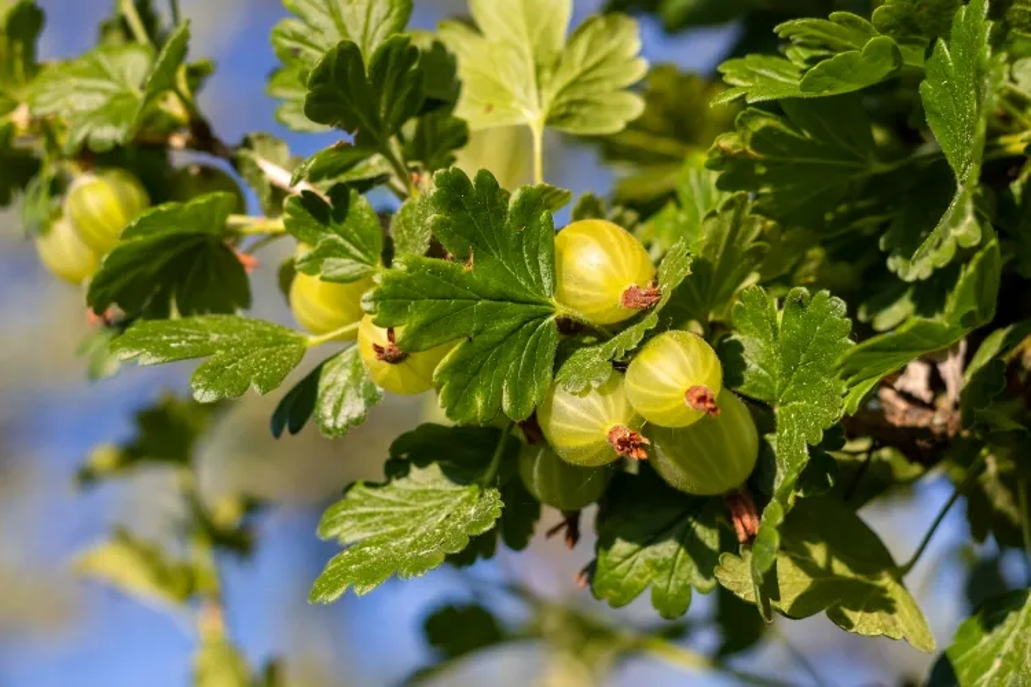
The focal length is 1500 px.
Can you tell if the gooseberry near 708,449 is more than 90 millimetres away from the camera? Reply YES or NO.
YES.
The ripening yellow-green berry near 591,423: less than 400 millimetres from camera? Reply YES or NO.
YES.
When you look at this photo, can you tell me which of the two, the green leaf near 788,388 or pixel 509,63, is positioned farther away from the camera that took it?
pixel 509,63
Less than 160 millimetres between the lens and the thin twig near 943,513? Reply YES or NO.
NO.
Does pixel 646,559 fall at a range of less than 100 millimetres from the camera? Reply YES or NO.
NO.
